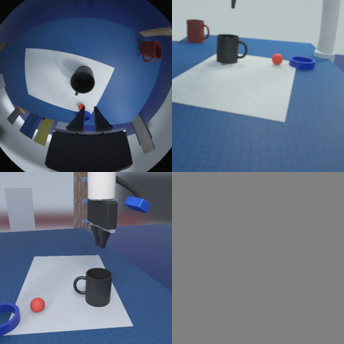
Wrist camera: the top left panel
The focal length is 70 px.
the ball at column 80, row 106 / the mug at column 82, row 80 distance: 13.5 centimeters
the spot at pixel column 46, row 126 / the spot at pixel column 52, row 45 distance: 199.2 centimeters
the spot at pixel column 141, row 68 / the spot at pixel column 101, row 80 distance: 23.5 centimeters
the spot at pixel column 110, row 92 / the spot at pixel column 140, row 111 distance: 265.4 centimeters
distance camera to the spot at pixel column 52, row 45: 21.7 centimeters
